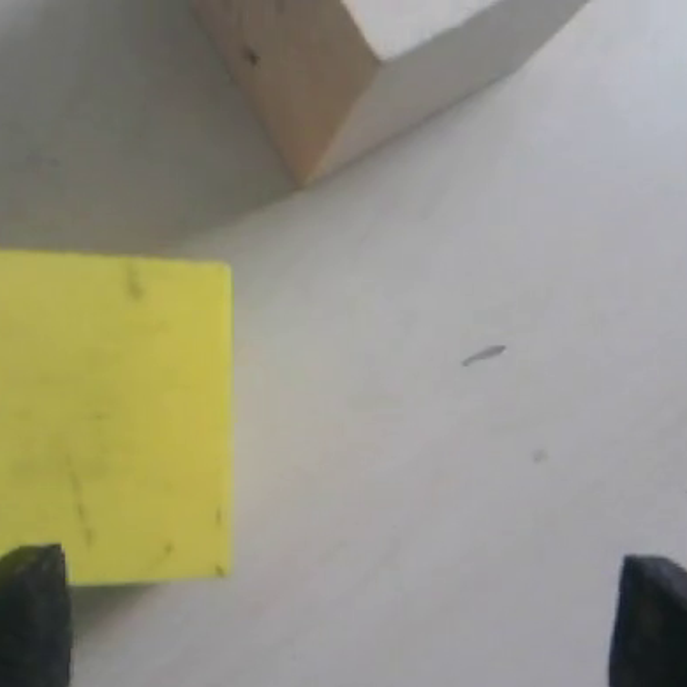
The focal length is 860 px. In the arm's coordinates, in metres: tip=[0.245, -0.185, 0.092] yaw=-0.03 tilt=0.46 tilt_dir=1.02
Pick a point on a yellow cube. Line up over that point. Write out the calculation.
Yellow cube: at (59, 383)
Spot straight below the gripper: (248, 519)
Gap right in the image ≈ -0.043 m
Gap up in the image ≈ 0.033 m
Image right, in the arm's axes = (cos(yaw), sin(yaw)) = (cos(-0.03), sin(-0.03)) = (1.000, -0.030)
Image up, in the arm's axes = (-sin(yaw), cos(yaw)) = (0.030, 1.000)
Move = gap right * image right + gap up * image up = -0.043 * (1.000, -0.030) + 0.033 * (0.030, 1.000) = (-0.042, 0.034) m
Goal = tip + move = (0.245, -0.185) + (-0.042, 0.034) = (0.203, -0.151) m
Distance to move = sqrt((-0.042)^2 + 0.034^2) = 0.054 m
Already lined up (within 0.02 m)? 0.054 >= 0.02, so no
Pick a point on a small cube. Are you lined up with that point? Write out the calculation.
Small cube: at (337, 74)
Spot straight below the gripper: (248, 519)
Gap right in the image ≈ 0.008 m
Gap up in the image ≈ 0.094 m
Image right, in the arm's axes = (cos(yaw), sin(yaw)) = (cos(-0.03), sin(-0.03)) = (1.000, -0.030)
Image up, in the arm's axes = (-sin(yaw), cos(yaw)) = (0.030, 1.000)
Move = gap right * image right + gap up * image up = 0.008 * (1.000, -0.030) + 0.094 * (0.030, 1.000) = (0.011, 0.094) m
Goal = tip + move = (0.245, -0.185) + (0.011, 0.094) = (0.256, -0.091) m
Distance to move = sqrt(0.011^2 + 0.094^2) = 0.095 m
Lined up (within 0.02 m)? 0.095 >= 0.02, so no
